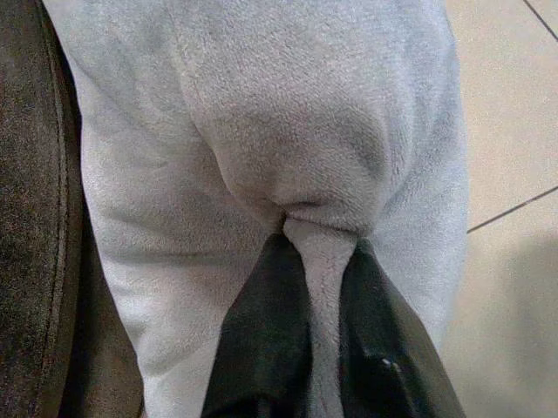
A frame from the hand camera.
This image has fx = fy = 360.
* **the spot at (219, 232) camera depth:** 10.8cm
* **depth reading for the spot at (307, 174):** 6.7cm
* **d(the spot at (250, 57), the spot at (360, 212)):** 3.5cm
